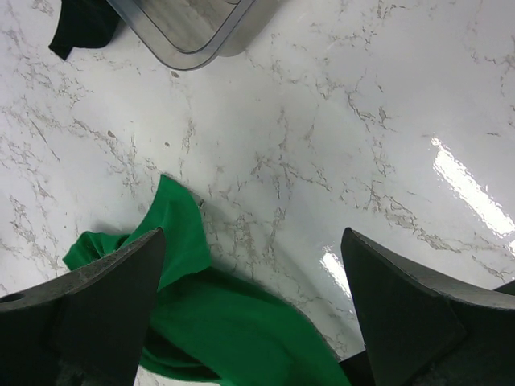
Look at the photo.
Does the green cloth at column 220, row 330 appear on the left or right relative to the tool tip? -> Left.
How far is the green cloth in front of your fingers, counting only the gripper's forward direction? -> Approx. 28 millimeters.
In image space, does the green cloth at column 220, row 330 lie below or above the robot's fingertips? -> Below.
